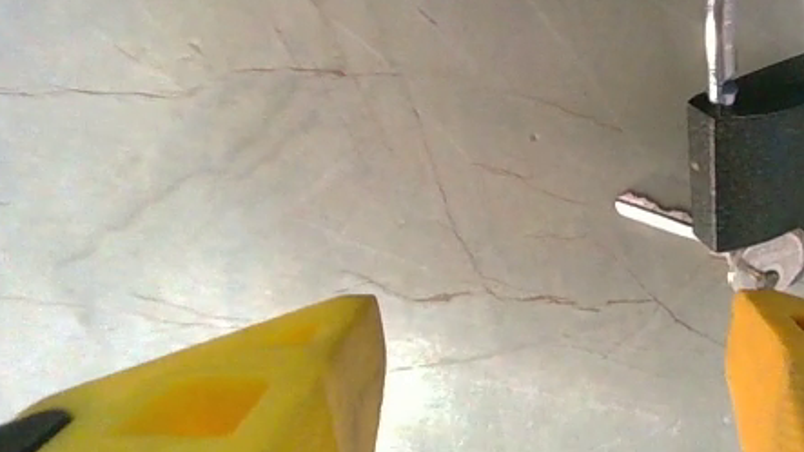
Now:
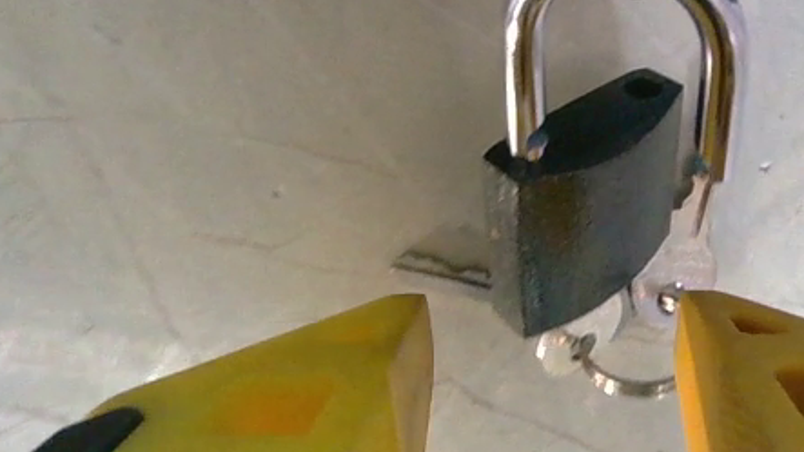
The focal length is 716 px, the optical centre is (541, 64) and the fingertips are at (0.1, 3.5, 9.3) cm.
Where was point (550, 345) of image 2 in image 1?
[739, 273]
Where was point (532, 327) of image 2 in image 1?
[722, 245]
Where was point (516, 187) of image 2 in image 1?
[712, 123]
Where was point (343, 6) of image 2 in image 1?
out of view
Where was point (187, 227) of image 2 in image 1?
[471, 158]
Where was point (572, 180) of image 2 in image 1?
[755, 122]
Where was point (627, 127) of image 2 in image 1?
[802, 88]
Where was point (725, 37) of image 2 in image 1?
out of view
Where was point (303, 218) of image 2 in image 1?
[551, 158]
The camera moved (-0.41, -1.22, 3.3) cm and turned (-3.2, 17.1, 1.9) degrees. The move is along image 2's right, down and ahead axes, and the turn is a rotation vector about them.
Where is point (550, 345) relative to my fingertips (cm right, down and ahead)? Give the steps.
In image 1: (739, 273)
Lens distortion: small
Corrected for the turn = (739, 273) rotated by (3.2, -17.1, -1.9) degrees = (525, 220)
Disparity in y = 220 - 345 = -125 px
Pixels from centre = 220 - 64 = 156 px
Depth = (focal length * move down - pixels from centre * move ahead) / disparity = (716 * (-1.22) - 156 * 3.3) / (-125) = (-873.52 - 514.8) / (-125) = -1388.32 / (-125) = 11.1 cm
Right of the camera = (x - centre x) * depth / focal length = (550 - 541) * 11.1 / 716 = 0.1 cm
Down from the camera = (y - centre y) * depth / focal length = (345 - 64) * 11.1 / 716 = 4.4 cm
From the fingertips = (right, down, depth) - fingertips = (0.1, 4.4, 11.1) - (0.1, 3.5, 9.3) = (0.0, 0.9, 1.8) cm
Between the fingers? maybe
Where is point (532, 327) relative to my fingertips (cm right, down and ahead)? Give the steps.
In image 1: (722, 245)
Lens distortion: small
Corrected for the turn = (722, 245) rotated by (3.2, -17.1, -1.9) degrees = (509, 196)
Disparity in y = 196 - 327 = -131 px
Pixels from centre = 196 - 64 = 132 px
Depth = (focal length * move down - pixels from centre * move ahead) / disparity = (716 * (-1.22) - 132 * 3.3) / (-131) = (-873.52 - 435.6) / (-131) = -1309.12 / (-131) = 10.0 cm
Right of the camera = (x - centre x) * depth / focal length = (532 - 541) * 10.0 / 716 = -0.1 cm
Down from the camera = (y - centre y) * depth / focal length = (327 - 64) * 10.0 / 716 = 3.7 cm
From the fingertips = (right, down, depth) - fingertips = (-0.1, 3.7, 10.0) - (0.1, 3.5, 9.3) = (-0.2, 0.2, 0.7) cm
Between the fingers? maybe
